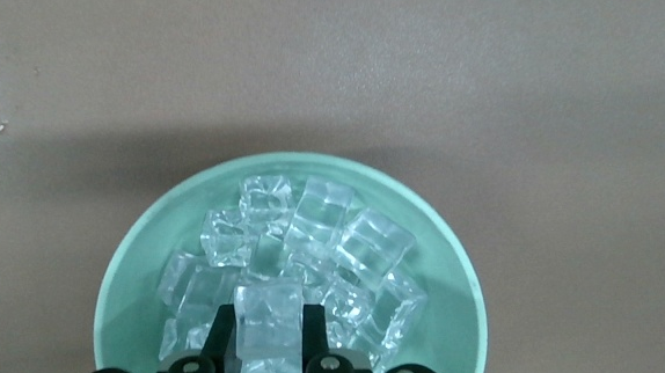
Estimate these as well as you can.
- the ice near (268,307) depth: 15.5 cm
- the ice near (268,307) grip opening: 2.2 cm
